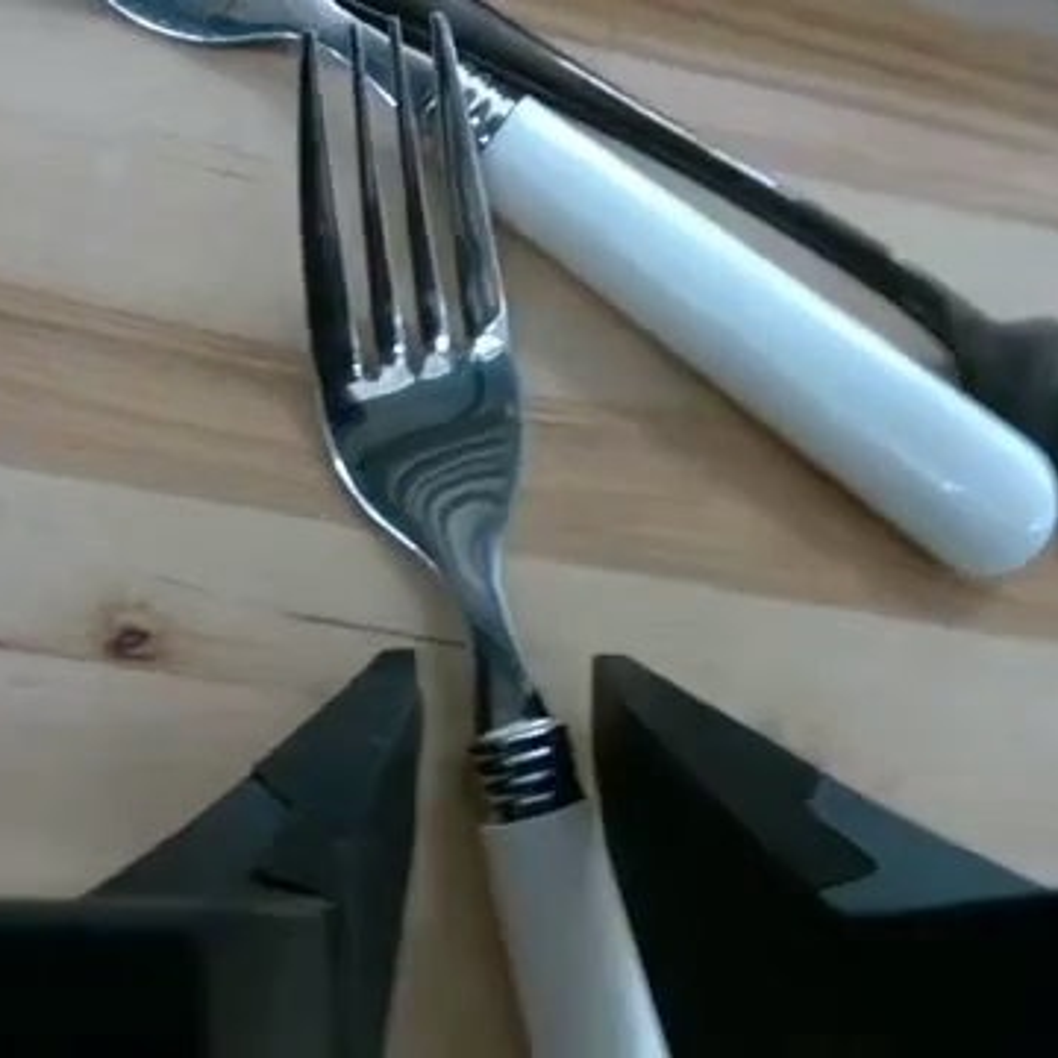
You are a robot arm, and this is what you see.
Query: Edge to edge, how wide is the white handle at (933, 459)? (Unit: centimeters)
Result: Somewhere near 1.2 centimeters.
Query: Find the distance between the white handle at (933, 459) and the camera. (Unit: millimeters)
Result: It's about 90 millimeters away.
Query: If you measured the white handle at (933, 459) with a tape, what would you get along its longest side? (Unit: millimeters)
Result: around 66 millimeters
